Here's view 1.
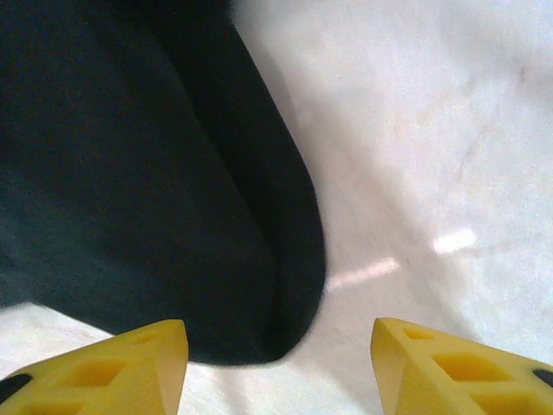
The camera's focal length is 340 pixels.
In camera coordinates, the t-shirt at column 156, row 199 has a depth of 14.0 cm.
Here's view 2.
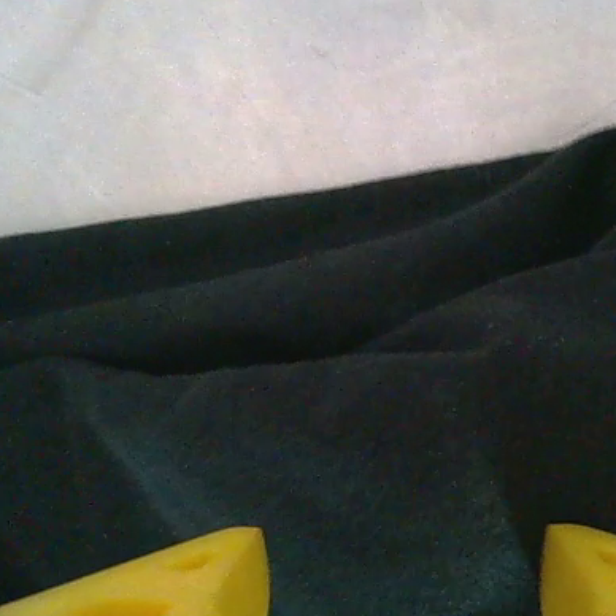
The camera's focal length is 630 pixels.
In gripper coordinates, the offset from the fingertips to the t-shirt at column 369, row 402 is 0.6 cm to the left, 1.4 cm up and 2.1 cm forward.
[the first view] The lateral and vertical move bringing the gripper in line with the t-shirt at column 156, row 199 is 5.0 cm to the left and 1.4 cm up.
